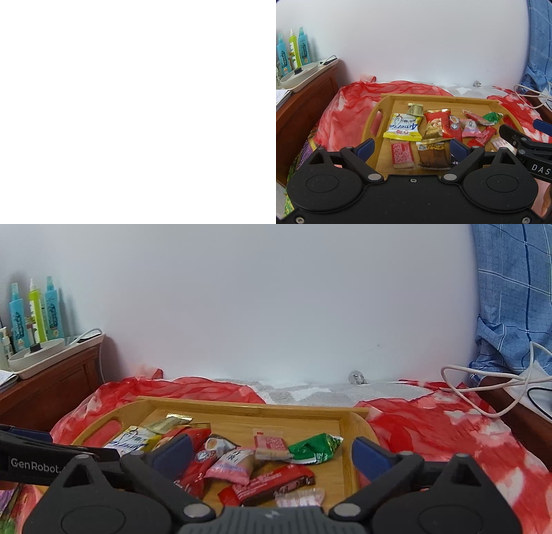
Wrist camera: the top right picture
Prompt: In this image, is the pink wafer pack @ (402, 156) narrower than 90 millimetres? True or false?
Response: true

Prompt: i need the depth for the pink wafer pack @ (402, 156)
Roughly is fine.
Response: 21 centimetres

